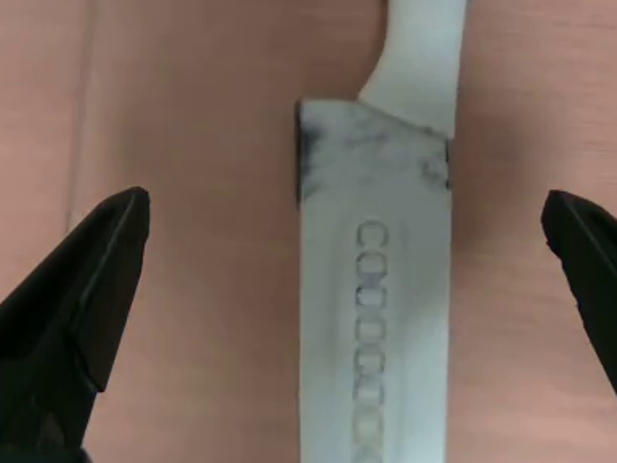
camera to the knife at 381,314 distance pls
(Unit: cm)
14.5 cm.
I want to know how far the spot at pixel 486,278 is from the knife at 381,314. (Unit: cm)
3.6 cm.
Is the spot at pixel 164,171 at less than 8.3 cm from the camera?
No.
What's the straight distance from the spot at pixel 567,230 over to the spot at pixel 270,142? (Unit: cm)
8.5 cm.
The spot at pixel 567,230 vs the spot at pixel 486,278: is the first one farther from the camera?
No.
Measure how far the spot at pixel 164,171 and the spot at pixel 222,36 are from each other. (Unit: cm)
4.5 cm.
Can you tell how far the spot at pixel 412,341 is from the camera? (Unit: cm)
14.5 cm.
